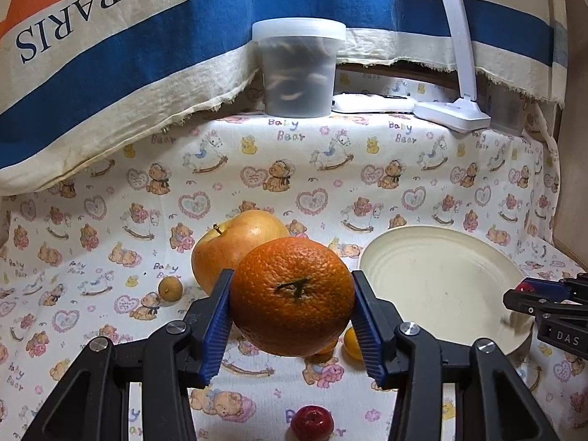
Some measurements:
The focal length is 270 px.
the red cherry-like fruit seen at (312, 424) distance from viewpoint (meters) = 0.12
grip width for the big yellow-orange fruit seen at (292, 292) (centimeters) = 5
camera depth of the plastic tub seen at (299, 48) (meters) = 0.24
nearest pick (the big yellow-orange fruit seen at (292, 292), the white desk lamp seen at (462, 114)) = big yellow-orange fruit
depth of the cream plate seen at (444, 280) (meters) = 0.25
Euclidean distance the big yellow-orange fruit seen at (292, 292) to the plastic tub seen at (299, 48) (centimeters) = 24
